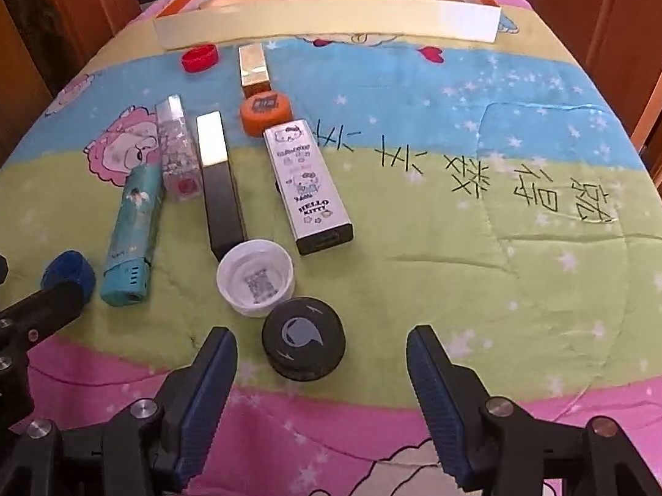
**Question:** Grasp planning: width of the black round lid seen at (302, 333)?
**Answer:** Something like 2.8cm.

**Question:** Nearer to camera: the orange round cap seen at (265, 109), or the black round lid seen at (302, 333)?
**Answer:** The black round lid, I think.

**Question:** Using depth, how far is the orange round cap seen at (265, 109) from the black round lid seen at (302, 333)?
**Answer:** I'd say 13.2cm.

